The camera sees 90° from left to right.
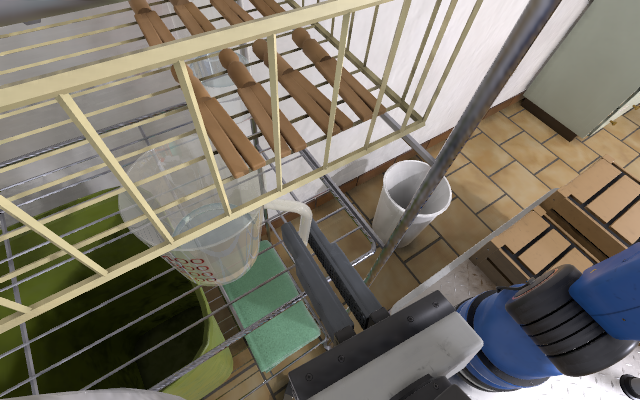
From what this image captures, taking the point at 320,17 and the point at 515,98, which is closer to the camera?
the point at 320,17

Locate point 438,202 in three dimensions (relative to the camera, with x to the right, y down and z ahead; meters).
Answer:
(0.419, 0.009, 1.131)

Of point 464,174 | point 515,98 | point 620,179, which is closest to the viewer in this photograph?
point 620,179

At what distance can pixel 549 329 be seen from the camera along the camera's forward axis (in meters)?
0.521

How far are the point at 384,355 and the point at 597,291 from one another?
417 mm

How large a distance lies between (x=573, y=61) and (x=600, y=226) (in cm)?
106.3

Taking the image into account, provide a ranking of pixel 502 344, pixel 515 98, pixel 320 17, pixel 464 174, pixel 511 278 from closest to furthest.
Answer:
1. pixel 320 17
2. pixel 502 344
3. pixel 511 278
4. pixel 464 174
5. pixel 515 98

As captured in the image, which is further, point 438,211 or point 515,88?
point 515,88

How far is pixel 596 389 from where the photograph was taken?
0.802 metres

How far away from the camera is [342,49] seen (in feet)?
0.401

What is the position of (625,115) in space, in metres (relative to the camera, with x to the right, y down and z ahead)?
(1.741, -0.482, 1.824)

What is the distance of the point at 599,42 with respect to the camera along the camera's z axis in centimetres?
138.6

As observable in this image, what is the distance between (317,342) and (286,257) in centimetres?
31.9

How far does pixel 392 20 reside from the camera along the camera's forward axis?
2.568ft

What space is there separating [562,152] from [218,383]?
184.0 centimetres

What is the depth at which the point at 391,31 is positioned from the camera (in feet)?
2.657

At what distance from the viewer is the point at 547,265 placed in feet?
2.775

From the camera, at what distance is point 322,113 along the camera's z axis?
0.651 feet

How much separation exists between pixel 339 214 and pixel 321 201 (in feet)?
0.305

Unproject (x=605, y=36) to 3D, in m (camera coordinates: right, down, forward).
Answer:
(1.214, -0.695, 1.361)

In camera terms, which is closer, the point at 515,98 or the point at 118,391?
the point at 118,391

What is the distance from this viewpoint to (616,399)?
794 millimetres

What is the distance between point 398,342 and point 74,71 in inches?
8.86
